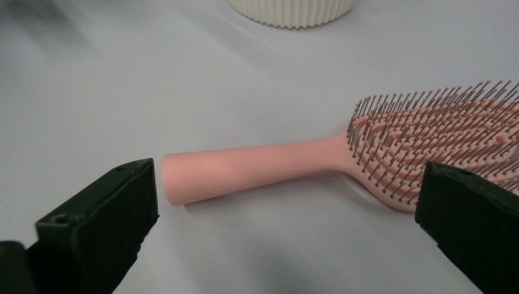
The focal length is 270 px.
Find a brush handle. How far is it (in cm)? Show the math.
Position in the image: (206, 174)
Edges: (162, 180), (340, 161)
Size in the image = √((340 − 162)² + (180 − 161)²) = 179 px
Actual size ≈ 10.1 cm
Depth = focal length × actual size / size in the image = 270 × 10.1 / 179 = 15.2 cm
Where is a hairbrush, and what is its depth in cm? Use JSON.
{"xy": [449, 125], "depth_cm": 16.4}
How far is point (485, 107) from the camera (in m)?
0.170
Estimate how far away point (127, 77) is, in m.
0.237
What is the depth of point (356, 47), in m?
0.237
